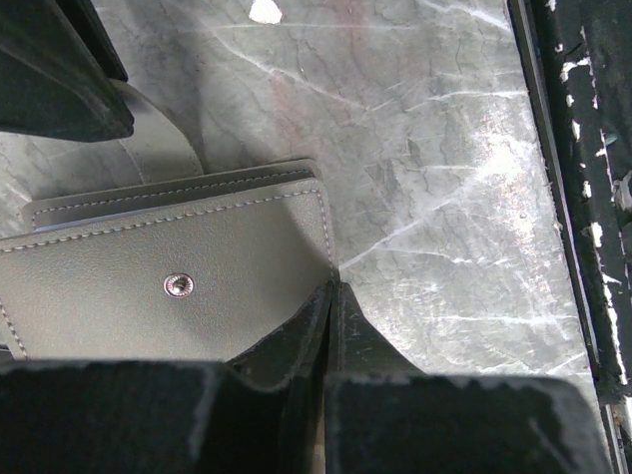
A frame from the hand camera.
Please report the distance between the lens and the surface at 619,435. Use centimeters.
About 18.1 centimeters from the camera.

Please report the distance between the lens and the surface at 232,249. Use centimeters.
About 13.8 centimeters from the camera.

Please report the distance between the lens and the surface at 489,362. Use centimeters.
About 17.2 centimeters from the camera.

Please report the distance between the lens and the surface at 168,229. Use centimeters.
About 13.2 centimeters from the camera.

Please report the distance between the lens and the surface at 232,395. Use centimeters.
About 3.7 centimeters from the camera.

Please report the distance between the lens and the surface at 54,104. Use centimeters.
About 9.6 centimeters from the camera.

